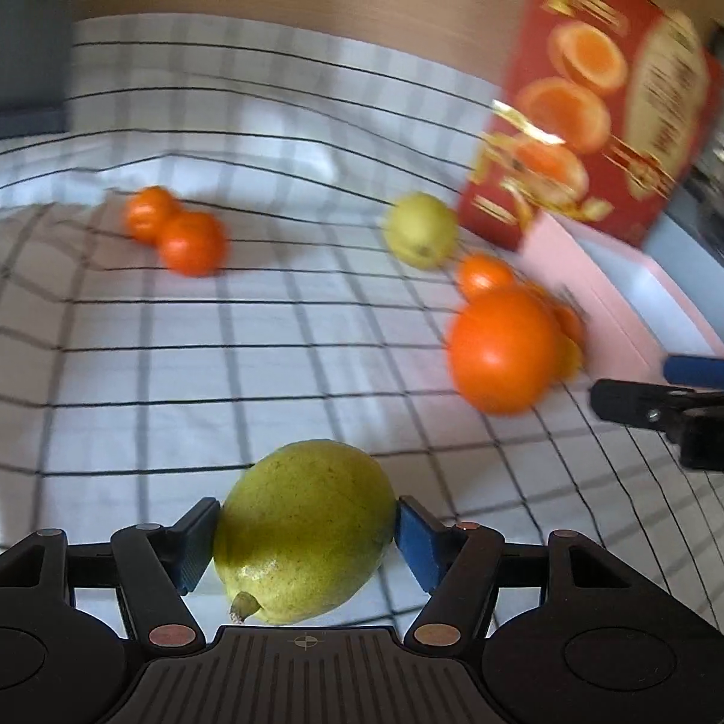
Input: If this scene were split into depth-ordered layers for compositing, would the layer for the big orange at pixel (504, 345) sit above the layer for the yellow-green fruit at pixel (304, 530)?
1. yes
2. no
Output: 2.
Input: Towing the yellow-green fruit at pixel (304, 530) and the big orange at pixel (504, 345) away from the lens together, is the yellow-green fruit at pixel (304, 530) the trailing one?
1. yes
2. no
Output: 1.
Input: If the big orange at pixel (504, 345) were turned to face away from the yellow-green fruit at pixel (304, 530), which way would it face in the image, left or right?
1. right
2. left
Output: 1.
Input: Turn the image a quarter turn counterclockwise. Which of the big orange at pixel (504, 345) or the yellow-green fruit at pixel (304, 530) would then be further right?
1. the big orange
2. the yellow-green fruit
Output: 2.
